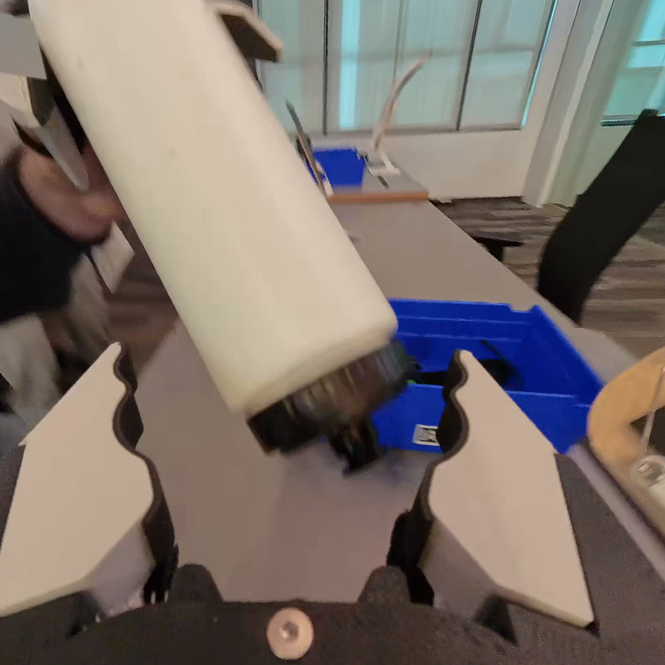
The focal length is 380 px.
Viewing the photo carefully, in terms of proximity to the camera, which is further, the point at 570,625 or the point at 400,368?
the point at 400,368

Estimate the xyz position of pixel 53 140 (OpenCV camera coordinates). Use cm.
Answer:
(-11.9, -8.0, 15.6)

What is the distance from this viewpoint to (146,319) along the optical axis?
2.276m

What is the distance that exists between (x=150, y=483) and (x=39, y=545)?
0.78 inches

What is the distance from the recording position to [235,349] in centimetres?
11.6

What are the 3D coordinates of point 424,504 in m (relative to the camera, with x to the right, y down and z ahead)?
(0.017, 0.033, 0.071)

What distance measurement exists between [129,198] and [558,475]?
0.496ft

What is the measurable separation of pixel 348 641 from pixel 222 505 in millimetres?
358

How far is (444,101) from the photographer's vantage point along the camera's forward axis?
4.778 meters

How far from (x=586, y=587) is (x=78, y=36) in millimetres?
207

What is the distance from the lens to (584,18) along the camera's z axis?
14.295 feet

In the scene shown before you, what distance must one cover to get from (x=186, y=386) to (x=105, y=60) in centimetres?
46.0

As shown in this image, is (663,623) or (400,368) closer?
(663,623)

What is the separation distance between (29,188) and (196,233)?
247 mm

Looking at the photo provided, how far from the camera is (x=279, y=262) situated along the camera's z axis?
4.64 inches

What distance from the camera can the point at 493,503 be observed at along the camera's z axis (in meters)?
0.073

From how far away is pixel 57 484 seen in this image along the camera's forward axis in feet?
0.212

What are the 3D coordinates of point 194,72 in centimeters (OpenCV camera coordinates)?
(-4.8, -8.6, 13.2)

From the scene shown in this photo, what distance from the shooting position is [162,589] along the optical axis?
10.85 inches

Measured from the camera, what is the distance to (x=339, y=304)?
0.117 m
